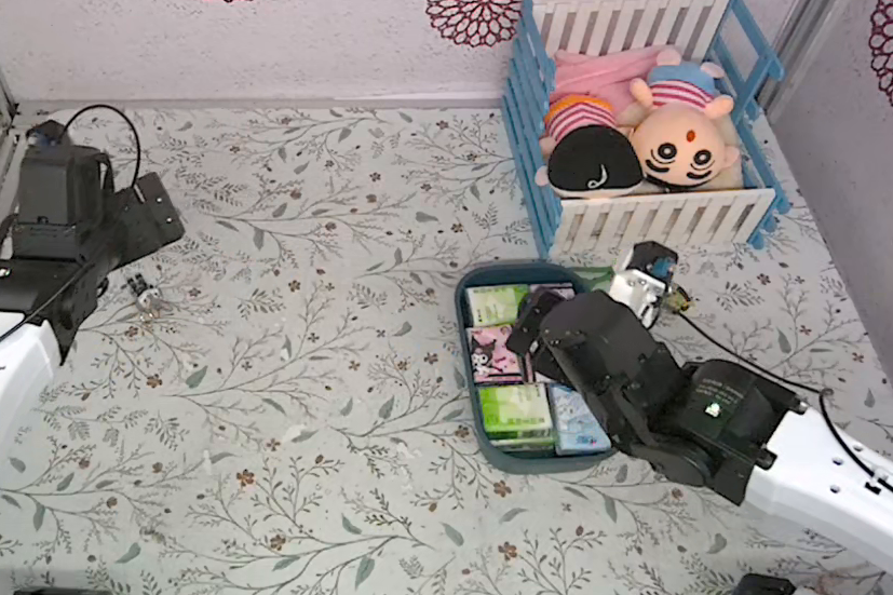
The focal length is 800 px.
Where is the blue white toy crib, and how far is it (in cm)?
(551, 24), 109.8 cm
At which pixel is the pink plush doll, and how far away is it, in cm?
(587, 154), 103.0 cm
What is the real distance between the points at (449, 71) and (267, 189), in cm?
34.4
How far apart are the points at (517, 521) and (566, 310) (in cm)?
36.1
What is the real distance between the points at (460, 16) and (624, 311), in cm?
69.4
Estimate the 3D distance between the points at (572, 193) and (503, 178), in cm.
16.6
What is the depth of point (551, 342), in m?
0.597
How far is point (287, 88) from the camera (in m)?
1.266
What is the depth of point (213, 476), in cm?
88.3
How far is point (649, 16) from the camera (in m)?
1.103
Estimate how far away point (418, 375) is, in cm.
95.8
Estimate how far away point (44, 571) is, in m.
0.819
